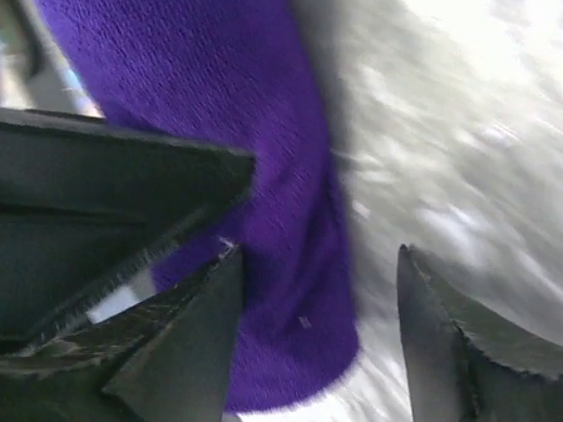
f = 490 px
| deeper object, the surface at (x=5, y=237) vs the surface at (x=166, y=378) | The surface at (x=5, y=237) |
| range to the surface at (x=321, y=375) | 16.2 centimetres |
| distance between the surface at (x=324, y=226) and the surface at (x=231, y=152) | 3.7 centimetres |
| closer to viewer the surface at (x=237, y=134) vs the surface at (x=554, y=167) | The surface at (x=554, y=167) |
| range the surface at (x=166, y=378) to the surface at (x=321, y=375) | 8.4 centimetres |
| the surface at (x=324, y=226) depth | 15.2 centimetres |
